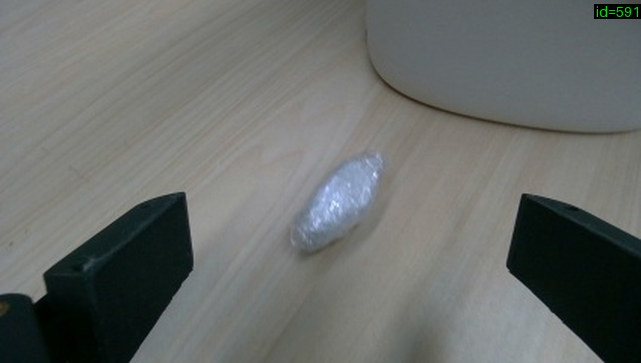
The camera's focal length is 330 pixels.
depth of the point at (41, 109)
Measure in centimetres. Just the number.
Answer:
20.5
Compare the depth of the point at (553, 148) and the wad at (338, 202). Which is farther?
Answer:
point at (553, 148)
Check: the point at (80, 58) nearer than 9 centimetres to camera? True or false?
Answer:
false
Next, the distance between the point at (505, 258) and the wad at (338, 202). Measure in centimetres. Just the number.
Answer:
7.7
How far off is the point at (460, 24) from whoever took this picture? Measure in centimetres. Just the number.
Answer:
14.2
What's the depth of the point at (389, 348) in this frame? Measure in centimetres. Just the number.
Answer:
12.6
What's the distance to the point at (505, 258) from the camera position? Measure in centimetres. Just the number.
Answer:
14.2
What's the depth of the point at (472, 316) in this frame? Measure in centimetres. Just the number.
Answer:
13.0
